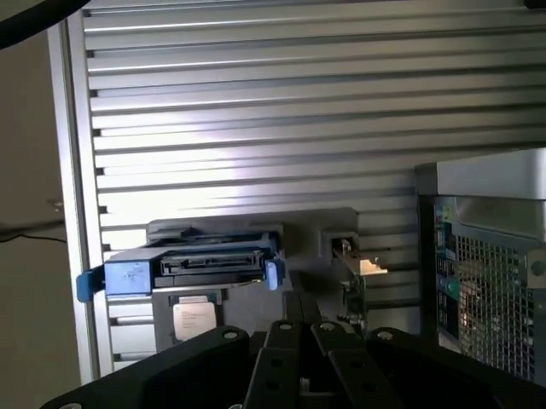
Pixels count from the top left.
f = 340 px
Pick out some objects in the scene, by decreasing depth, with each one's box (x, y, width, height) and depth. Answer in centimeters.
white square chip: [173, 302, 44, 39], 33.5 cm
silver computer case: [416, 149, 130, 236], 25.5 cm

